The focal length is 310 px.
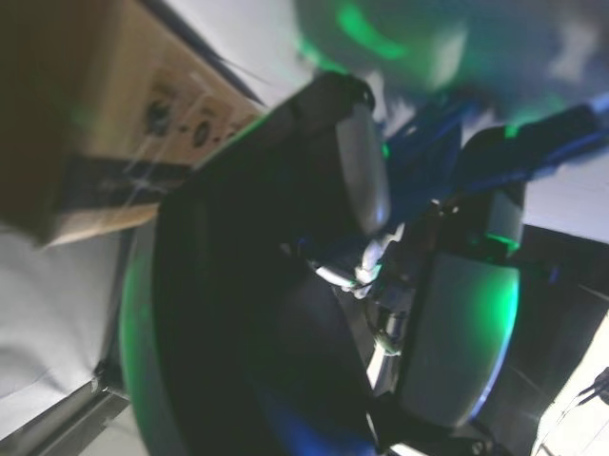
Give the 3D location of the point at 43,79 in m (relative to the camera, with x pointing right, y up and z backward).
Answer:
(-0.106, 0.067, -0.114)

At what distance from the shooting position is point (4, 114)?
11.9cm

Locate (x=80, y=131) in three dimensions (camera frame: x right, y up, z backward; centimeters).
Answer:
(-9.7, 4.8, -12.5)

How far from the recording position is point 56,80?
4.51 inches

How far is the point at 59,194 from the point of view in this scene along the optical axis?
13.1 centimetres

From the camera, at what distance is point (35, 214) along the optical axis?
131mm

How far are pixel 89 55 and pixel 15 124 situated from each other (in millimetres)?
45

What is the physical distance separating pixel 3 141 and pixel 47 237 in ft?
0.147

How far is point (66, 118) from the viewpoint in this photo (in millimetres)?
120

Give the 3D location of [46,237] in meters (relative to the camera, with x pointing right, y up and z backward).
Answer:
(-0.122, 0.003, -0.136)

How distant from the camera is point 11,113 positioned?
11.9 centimetres

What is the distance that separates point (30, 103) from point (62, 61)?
0.076 ft

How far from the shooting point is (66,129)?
121 mm

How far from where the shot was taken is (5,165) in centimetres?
12.5

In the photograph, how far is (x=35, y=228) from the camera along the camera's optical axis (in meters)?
0.133
